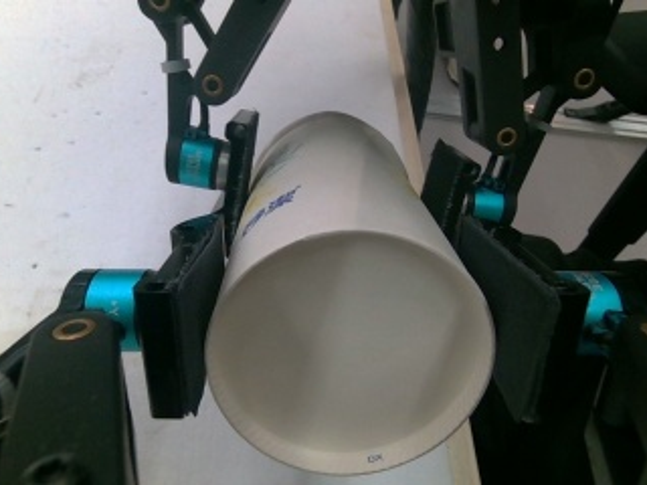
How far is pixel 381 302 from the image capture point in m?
0.07

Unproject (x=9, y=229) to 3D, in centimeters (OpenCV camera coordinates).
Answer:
(-16.7, -0.7, 22.3)

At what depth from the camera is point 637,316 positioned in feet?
0.23

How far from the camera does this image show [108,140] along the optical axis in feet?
0.86

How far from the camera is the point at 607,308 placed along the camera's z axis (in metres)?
0.07

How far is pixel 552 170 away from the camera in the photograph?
3.800 ft

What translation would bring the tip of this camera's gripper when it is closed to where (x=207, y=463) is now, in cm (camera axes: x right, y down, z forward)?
(-5.1, 8.3, 6.2)

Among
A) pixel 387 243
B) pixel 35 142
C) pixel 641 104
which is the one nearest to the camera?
pixel 387 243

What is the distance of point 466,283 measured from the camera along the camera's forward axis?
73mm

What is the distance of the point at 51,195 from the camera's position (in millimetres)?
237

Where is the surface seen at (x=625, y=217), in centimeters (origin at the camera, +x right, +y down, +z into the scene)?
(30.6, -2.6, 45.8)

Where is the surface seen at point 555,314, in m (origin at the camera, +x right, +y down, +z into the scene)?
(0.036, 0.011, 0.070)

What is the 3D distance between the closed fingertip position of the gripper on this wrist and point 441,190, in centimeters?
4.6

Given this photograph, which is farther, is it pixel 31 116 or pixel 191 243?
pixel 31 116

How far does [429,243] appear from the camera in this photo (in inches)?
2.89

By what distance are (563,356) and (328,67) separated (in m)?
0.29

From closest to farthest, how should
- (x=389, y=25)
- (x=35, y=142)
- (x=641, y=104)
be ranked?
(x=35, y=142) → (x=641, y=104) → (x=389, y=25)

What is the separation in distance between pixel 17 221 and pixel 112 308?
201mm

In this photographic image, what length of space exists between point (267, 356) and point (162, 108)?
0.817 ft

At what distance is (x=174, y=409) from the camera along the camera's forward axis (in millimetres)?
76

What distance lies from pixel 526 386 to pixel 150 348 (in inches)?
2.54

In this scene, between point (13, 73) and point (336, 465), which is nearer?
point (336, 465)

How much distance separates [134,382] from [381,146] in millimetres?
148

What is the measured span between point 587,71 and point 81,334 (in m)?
0.13

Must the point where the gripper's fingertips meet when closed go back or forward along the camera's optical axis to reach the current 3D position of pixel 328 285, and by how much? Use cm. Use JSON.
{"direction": "back", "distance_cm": 4.0}

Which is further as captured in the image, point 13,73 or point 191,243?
point 13,73

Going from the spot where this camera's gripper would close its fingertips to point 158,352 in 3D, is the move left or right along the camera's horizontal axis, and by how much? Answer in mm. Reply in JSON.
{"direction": "left", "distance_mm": 31}
